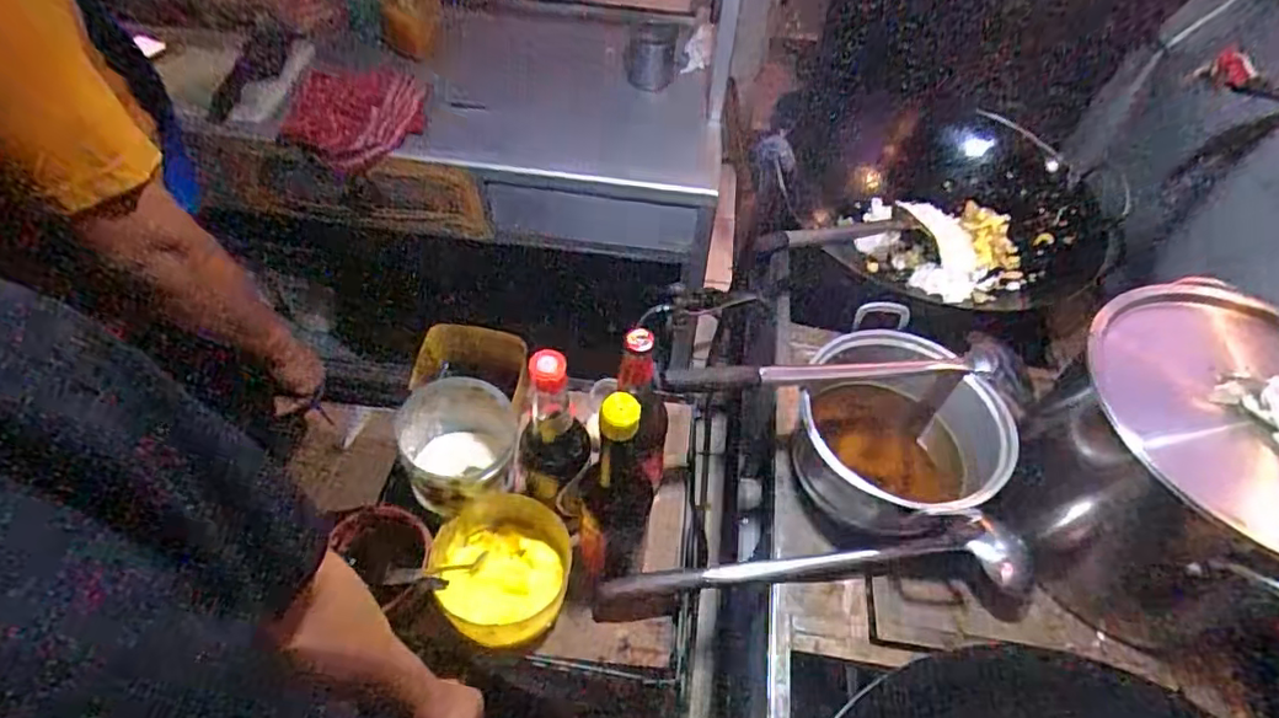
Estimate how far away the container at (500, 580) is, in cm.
70.1
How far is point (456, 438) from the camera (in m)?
0.691
